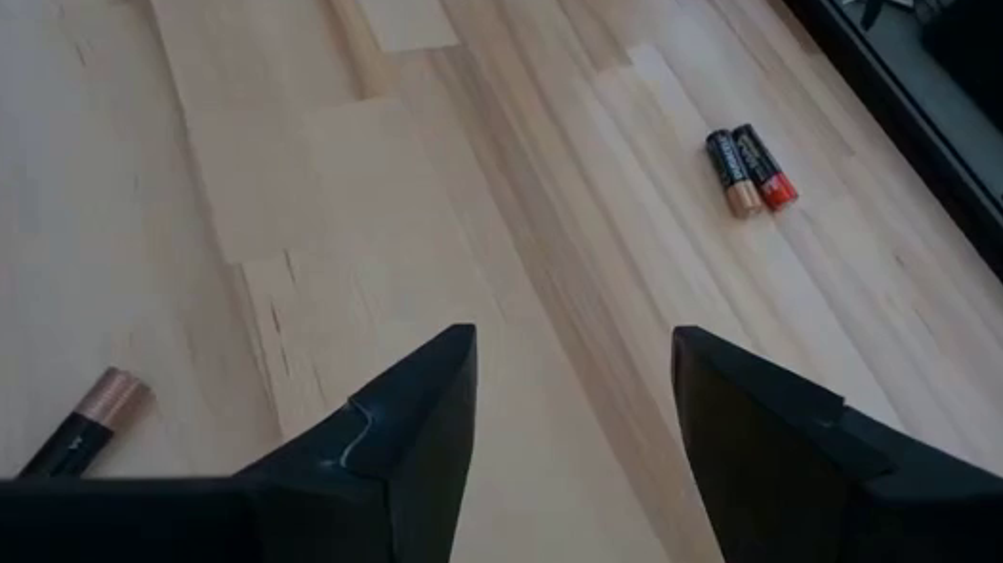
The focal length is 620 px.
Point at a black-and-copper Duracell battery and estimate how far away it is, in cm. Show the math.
Pixel: (81, 437)
Edges: (67, 419), (102, 448)
Apparent size = √((102 - 67)² + (448 - 419)²) = 45 px
True size ≈ 1.3 cm
Distance from the camera = focal length · true size / apparent size = 620 · 1.3 / 45 = 17.9 cm
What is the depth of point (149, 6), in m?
0.273
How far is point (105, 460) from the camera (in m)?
0.190
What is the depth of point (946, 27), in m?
2.080
